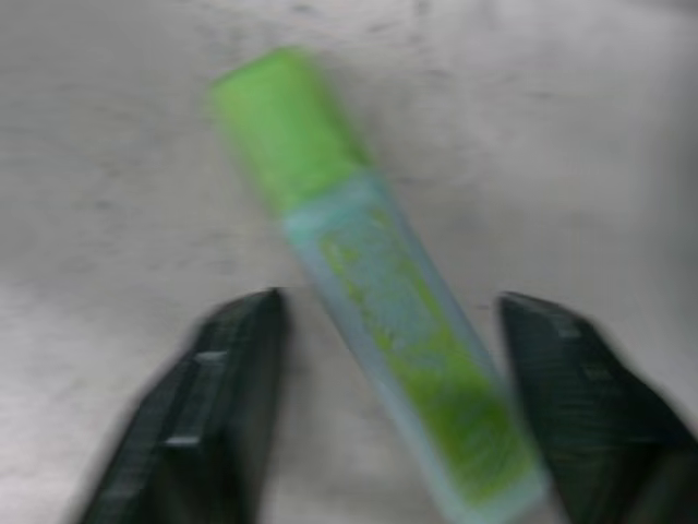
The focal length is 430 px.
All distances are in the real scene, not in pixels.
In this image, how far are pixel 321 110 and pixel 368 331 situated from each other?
0.05m

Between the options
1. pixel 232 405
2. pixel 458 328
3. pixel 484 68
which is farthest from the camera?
pixel 484 68

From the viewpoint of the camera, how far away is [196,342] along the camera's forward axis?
7.3 cm

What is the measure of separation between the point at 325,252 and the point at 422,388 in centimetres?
3.3

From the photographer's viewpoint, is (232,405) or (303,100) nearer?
(232,405)

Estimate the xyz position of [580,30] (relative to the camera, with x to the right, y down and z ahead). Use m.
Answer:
(0.062, -0.062, 0.110)

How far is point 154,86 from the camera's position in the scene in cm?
9.9

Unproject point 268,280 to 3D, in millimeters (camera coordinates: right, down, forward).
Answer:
(-17, 3, 96)

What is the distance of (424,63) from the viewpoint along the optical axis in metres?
0.11

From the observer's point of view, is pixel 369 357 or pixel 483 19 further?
pixel 483 19

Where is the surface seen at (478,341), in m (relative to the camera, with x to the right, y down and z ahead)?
(0.027, 0.015, 0.088)

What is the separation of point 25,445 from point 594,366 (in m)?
0.11

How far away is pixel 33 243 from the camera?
93mm

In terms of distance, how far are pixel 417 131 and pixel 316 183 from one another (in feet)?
0.11

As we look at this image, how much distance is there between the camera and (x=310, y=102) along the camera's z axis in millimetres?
91

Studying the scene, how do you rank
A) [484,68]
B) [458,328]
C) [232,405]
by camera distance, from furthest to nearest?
[484,68]
[458,328]
[232,405]

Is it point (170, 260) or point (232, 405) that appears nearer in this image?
point (232, 405)

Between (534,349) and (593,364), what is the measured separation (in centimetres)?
1.6

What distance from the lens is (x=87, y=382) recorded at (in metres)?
0.09

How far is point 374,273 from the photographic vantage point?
8.6cm

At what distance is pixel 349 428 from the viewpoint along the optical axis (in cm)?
9.3

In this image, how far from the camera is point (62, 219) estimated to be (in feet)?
0.31

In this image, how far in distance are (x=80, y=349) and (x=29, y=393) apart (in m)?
0.01
